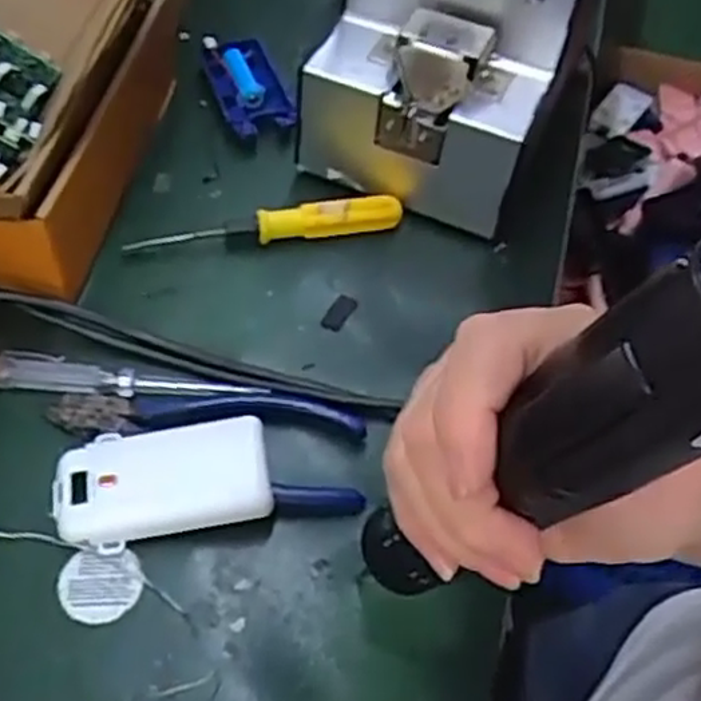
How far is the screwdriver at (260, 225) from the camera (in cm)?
49.2
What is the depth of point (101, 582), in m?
0.36
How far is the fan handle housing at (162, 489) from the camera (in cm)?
38.6
